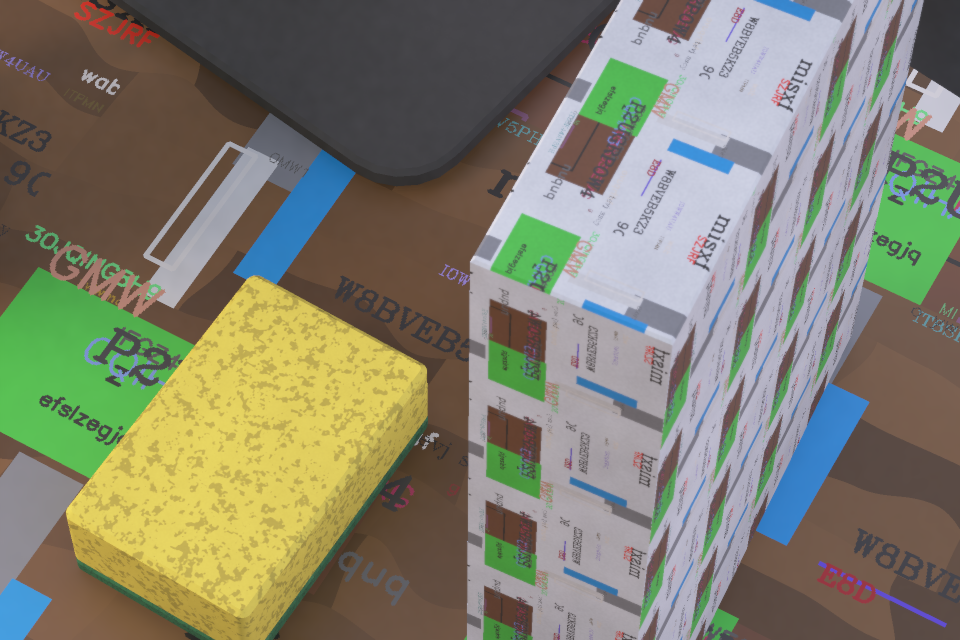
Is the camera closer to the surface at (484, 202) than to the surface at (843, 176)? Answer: no
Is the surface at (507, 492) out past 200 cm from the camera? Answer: no
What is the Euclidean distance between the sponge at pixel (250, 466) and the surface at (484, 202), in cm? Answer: Looks like 15.3 cm.
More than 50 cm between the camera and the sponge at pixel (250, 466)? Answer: yes
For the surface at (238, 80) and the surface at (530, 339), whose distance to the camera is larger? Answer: The surface at (238, 80) is further away.
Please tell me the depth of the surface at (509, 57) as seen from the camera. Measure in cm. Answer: Maybe 110.1 cm.
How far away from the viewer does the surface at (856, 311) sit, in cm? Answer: 103.8 cm.
